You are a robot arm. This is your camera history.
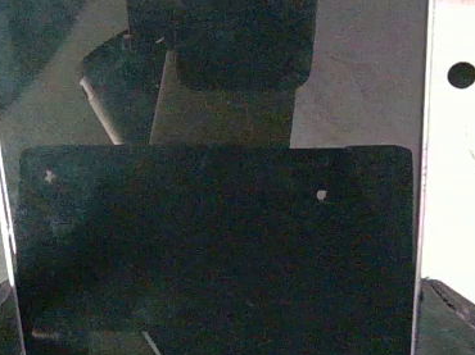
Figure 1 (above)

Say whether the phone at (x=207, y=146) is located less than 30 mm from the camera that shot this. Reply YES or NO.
NO

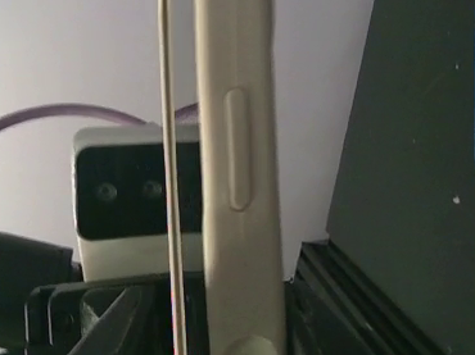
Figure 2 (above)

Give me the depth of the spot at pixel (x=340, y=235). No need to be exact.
roughly 620 mm

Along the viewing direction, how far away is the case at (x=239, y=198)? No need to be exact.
roughly 65 mm

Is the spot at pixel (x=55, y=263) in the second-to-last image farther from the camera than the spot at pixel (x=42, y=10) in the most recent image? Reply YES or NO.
NO

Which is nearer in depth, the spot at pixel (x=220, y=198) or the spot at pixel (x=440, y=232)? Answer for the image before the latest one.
the spot at pixel (x=220, y=198)

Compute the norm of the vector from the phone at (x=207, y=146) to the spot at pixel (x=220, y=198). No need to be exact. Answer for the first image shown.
roughly 9 mm

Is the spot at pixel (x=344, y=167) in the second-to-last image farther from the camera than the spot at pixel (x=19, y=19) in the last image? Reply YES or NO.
NO

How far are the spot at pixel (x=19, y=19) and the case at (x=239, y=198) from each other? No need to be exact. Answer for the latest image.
roughly 627 mm

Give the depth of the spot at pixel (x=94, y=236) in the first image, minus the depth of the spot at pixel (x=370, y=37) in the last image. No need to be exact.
-522 mm

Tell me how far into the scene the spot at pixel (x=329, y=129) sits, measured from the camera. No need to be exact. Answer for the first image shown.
roughly 79 mm

